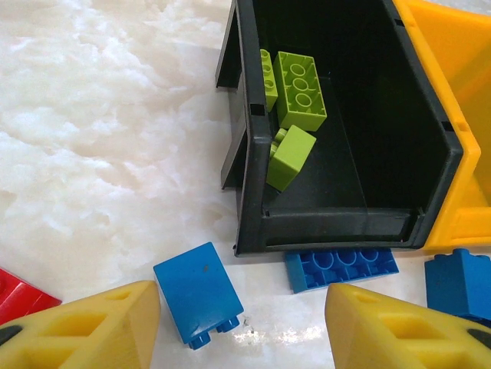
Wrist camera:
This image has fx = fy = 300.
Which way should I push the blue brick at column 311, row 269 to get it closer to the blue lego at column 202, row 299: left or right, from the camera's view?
Left

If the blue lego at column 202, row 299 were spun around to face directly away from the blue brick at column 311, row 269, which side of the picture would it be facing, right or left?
Left

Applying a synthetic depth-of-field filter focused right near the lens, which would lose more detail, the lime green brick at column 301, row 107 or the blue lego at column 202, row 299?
The lime green brick

